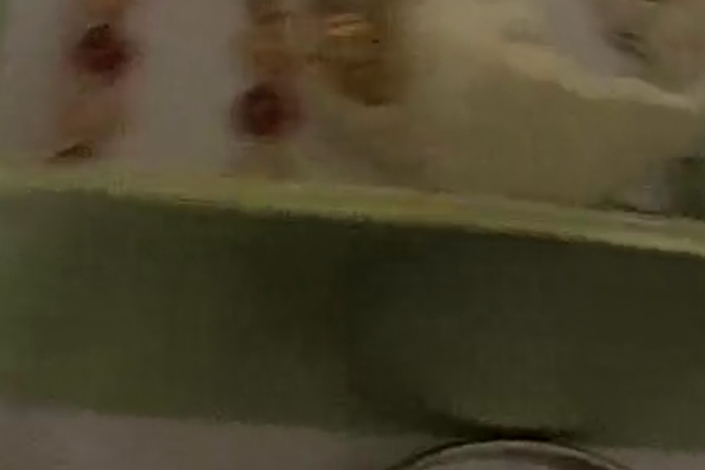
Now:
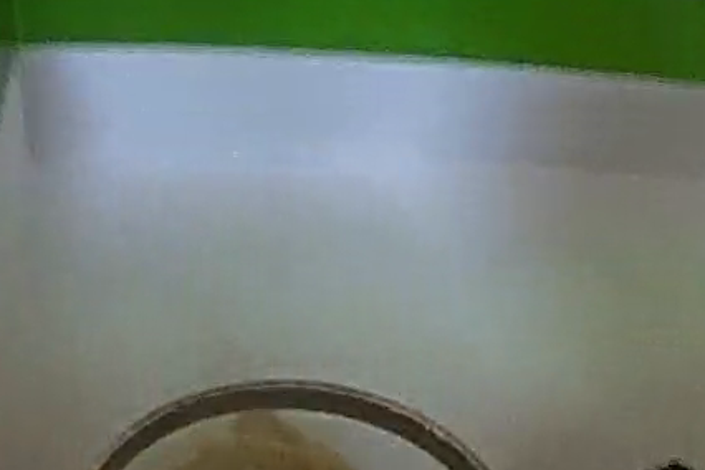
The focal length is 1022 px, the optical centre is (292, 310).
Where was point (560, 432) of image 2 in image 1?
out of view
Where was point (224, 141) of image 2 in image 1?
out of view
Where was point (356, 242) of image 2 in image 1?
out of view
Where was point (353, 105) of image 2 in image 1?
out of view
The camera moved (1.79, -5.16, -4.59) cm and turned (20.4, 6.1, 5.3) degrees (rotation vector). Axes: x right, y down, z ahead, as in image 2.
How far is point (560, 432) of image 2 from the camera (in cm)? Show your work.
Match in image 1: out of view, so can't triangulate
Estimated depth ≈ 24.4 cm
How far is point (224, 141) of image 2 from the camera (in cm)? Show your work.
Match in image 1: out of view, so can't triangulate
Estimated depth ≈ 28.3 cm
